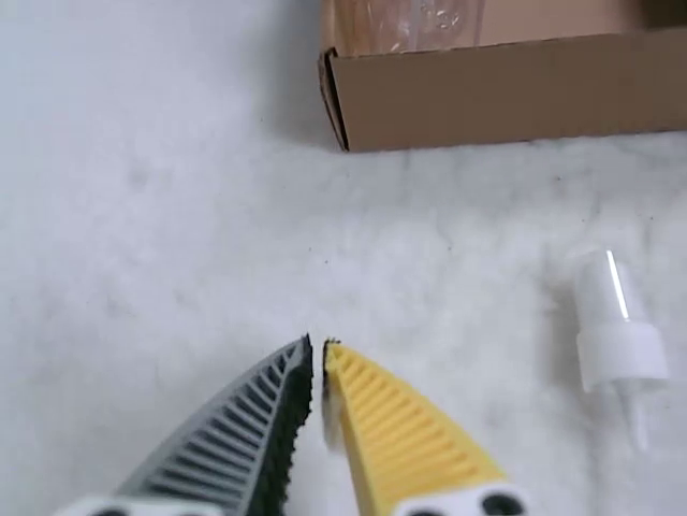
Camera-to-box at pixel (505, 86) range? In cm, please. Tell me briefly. About 16.1 cm from the camera.
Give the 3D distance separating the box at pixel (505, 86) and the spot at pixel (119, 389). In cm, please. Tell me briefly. Somewhere around 16.7 cm.
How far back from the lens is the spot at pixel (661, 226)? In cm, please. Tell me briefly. Its depth is about 17.1 cm.
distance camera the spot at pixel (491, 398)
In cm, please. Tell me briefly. 15.4 cm or so.
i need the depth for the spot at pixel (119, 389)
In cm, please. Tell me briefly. Approximately 16.9 cm.
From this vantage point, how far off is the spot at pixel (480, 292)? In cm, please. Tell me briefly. It's about 16.8 cm away.
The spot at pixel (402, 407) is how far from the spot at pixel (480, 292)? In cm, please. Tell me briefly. roughly 7.7 cm
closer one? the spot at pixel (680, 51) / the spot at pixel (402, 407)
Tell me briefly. Closer: the spot at pixel (402, 407)
